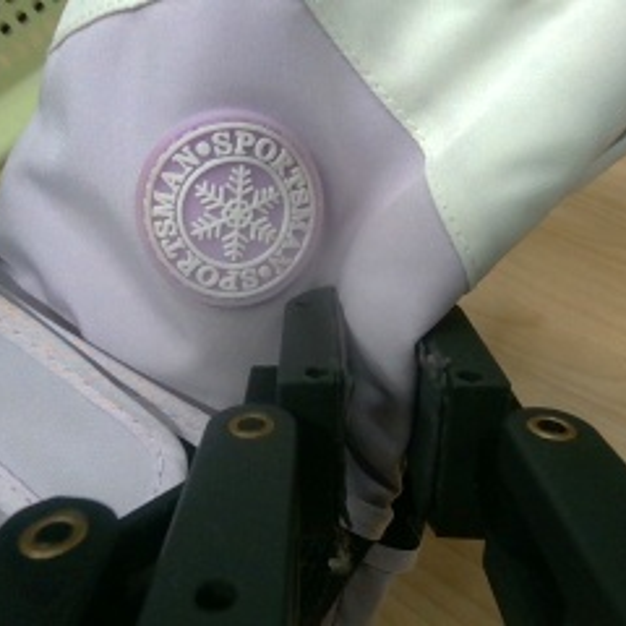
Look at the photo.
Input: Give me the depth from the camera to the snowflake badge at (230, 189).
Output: Around 9.2 centimetres.
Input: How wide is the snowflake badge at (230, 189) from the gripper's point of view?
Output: It measures about 3.0 centimetres.
